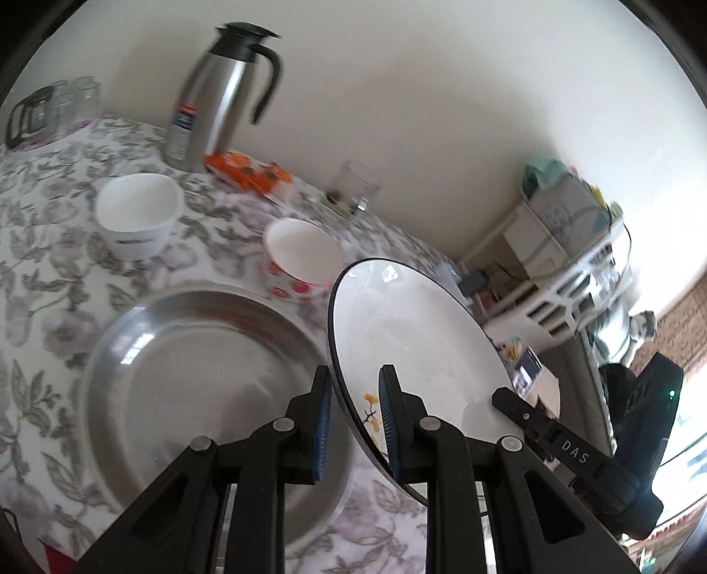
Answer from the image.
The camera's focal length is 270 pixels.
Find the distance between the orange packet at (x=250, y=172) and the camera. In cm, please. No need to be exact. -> Maybe 40 cm.
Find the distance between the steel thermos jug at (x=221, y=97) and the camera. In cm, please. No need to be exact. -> Maybe 30 cm.
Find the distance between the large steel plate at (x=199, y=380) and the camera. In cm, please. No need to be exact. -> Maybe 20 cm.
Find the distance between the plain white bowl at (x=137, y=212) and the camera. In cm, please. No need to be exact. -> Maybe 27 cm.
